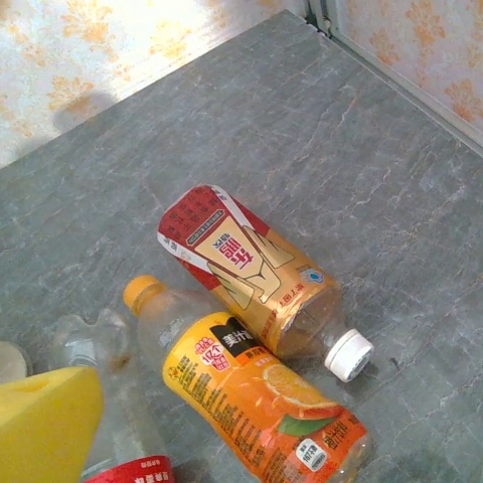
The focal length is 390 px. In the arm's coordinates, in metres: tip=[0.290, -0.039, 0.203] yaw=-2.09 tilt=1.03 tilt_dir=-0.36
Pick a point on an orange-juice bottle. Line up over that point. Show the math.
Orange-juice bottle: pixel (262, 403)
Spot straight below the gripper: (366, 439)
Gap right in the image ≈ -0.054 m
Gap up in the image ≈ 0.018 m
Image right, in the arm's axes = (cos(yaw), sin(yaw)) = (cos(-2.09), sin(-2.09)) = (-0.496, -0.868)
Image up, in the arm's axes = (-sin(yaw), cos(yaw)) = (0.868, -0.496)
Move = gap right × image right + gap up × image up = -0.054 × (-0.496, -0.868) + 0.018 × (0.868, -0.496) = (0.042, 0.038) m
Target = tip + move = (0.290, -0.039) + (0.042, 0.038) = (0.332, -0.001) m
Distance to move = √(0.042² + 0.038²) = 0.057 m
Lined up before moving (within 0.02 m)? 0.057 ≥ 0.02, so no
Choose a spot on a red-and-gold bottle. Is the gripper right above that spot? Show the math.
Red-and-gold bottle: pixel (252, 267)
Spot straight below the gripper: (366, 439)
Gap right in the image ≈ -0.063 m
Gap up in the image ≈ 0.102 m
Image right, in the arm's axes = (cos(yaw), sin(yaw)) = (cos(-2.09), sin(-2.09)) = (-0.496, -0.868)
Image up, in the arm's axes = (-sin(yaw), cos(yaw)) = (0.868, -0.496)
Move = gap right × image right + gap up × image up = -0.063 × (-0.496, -0.868) + 0.102 × (0.868, -0.496) = (0.120, 0.004) m
Target = tip + move = (0.290, -0.039) + (0.120, 0.004) = (0.410, -0.035) m
Distance to move = √(0.120² + 0.004²) = 0.120 m
Lined up (within 0.02 m)? 0.120 ≥ 0.02, so no
